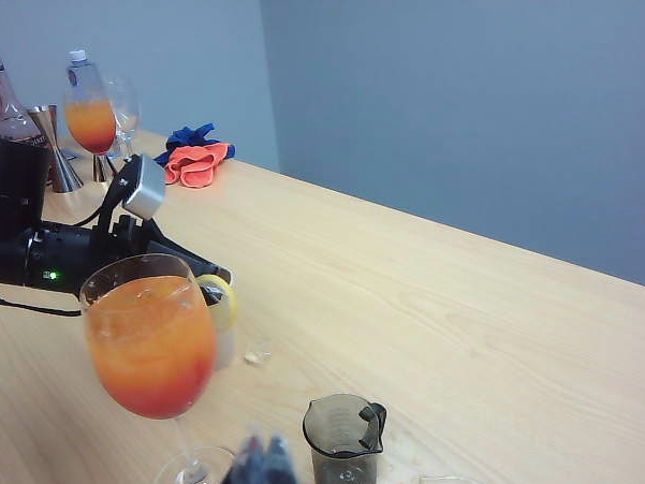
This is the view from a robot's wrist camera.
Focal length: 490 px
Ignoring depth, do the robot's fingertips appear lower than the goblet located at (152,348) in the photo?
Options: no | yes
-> yes
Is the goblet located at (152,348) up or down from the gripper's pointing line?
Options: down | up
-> down
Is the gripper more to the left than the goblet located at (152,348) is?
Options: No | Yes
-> No
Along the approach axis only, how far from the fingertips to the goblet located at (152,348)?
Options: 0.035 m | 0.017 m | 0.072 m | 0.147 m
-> 0.147 m
